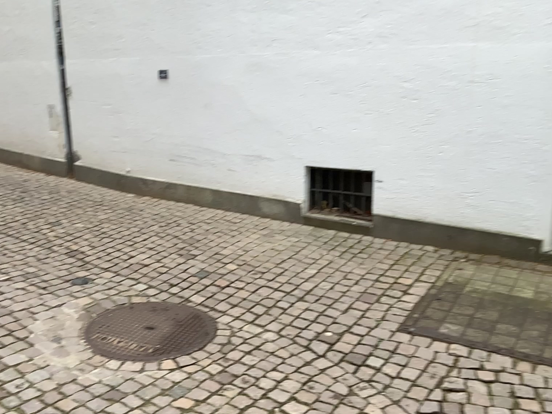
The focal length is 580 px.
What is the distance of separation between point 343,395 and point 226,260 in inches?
71.5

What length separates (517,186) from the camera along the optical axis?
13.1 ft

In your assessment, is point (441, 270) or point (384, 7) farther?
point (384, 7)

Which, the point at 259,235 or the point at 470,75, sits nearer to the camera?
the point at 470,75

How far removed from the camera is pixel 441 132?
417 centimetres

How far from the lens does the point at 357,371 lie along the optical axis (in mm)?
2829

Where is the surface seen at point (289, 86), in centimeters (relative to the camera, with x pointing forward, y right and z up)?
(476, 11, 99)

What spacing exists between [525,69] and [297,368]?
2.47 meters

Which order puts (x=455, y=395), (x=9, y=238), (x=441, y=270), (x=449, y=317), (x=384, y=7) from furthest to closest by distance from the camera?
1. (x=9, y=238)
2. (x=384, y=7)
3. (x=441, y=270)
4. (x=449, y=317)
5. (x=455, y=395)

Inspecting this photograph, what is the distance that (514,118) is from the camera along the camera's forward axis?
391 cm

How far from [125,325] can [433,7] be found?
2934mm

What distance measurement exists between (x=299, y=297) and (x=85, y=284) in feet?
4.65

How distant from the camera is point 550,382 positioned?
106 inches

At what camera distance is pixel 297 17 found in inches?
181

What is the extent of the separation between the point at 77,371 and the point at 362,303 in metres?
1.70

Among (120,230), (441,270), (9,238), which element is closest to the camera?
(441,270)

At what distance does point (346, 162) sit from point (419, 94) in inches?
30.4

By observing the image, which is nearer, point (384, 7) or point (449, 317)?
point (449, 317)

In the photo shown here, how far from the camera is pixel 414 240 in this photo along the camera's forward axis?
4.43 metres

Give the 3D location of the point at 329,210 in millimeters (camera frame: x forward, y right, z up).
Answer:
(4958, 460, -35)

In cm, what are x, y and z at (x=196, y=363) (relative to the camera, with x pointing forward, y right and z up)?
(287, -40, -78)

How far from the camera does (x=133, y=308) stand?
348cm

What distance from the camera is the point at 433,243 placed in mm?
4348
